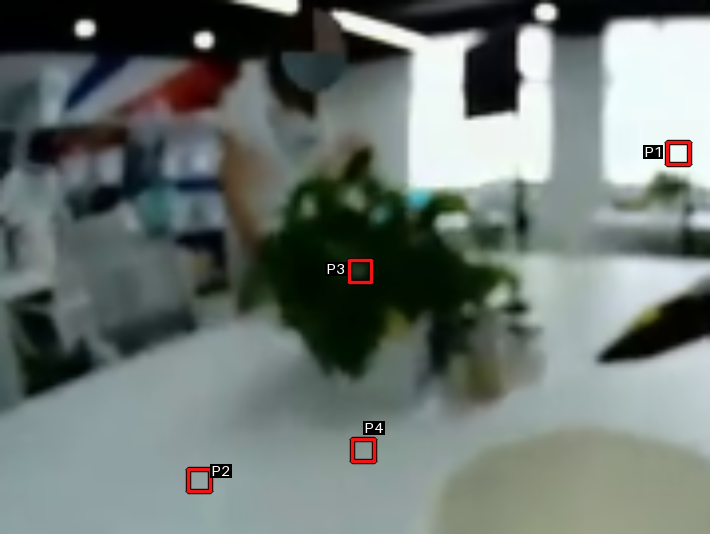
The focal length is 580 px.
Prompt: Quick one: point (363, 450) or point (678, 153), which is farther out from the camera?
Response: point (678, 153)

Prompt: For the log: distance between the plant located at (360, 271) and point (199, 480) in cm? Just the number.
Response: 31.6

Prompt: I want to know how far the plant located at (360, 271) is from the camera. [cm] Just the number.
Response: 70.9

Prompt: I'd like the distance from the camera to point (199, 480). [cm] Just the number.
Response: 63.0

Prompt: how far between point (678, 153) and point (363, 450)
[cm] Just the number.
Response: 497.8

